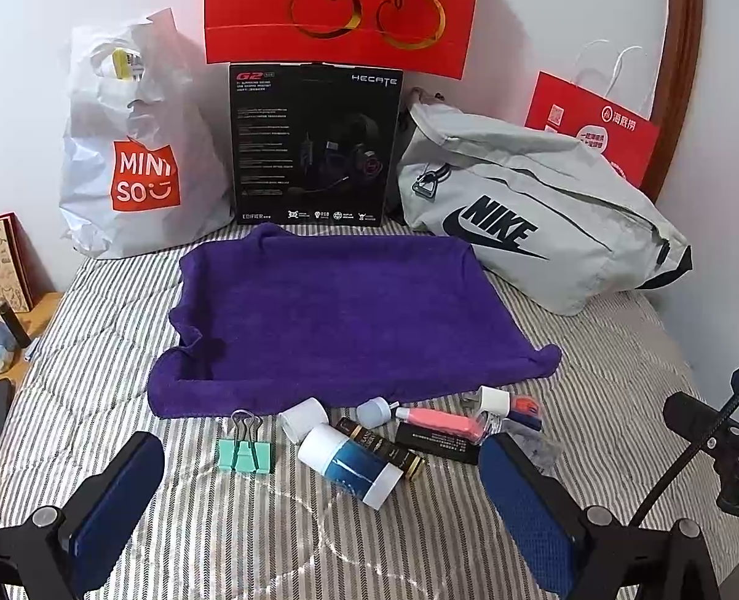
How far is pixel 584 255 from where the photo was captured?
0.391 m

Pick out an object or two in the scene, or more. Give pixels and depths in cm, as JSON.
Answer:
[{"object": "flat black box", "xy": [439, 443], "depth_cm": 29.0}, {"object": "black Hecate headset box", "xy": [316, 144], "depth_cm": 44.2}, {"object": "blue-and-white cylindrical bottle", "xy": [351, 465], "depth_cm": 24.5}, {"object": "mint-green binder clip", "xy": [245, 451], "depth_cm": 25.6}, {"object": "grey Nike waist bag", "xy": [537, 209], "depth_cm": 41.4}, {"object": "small white cap", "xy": [304, 419], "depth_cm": 27.4}]

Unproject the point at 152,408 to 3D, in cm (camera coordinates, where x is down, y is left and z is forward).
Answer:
(9.0, 18.2, 27.1)

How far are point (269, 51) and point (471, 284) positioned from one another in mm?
358

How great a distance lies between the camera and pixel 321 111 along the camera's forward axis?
413 mm

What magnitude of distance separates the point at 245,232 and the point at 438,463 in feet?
1.260

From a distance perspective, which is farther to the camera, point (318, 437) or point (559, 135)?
point (559, 135)

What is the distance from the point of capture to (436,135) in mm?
420

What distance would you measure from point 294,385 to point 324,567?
5.57 inches

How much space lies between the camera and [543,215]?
0.411 metres

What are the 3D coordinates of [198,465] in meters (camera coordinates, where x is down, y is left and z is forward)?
(0.130, 0.132, 0.254)

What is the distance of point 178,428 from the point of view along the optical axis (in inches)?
10.73

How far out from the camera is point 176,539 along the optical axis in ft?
0.668

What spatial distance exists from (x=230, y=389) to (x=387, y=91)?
0.373 metres

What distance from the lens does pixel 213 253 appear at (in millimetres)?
401

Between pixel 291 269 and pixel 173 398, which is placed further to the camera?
pixel 291 269

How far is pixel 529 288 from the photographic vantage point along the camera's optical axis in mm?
454

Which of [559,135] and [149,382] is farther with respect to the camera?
[559,135]
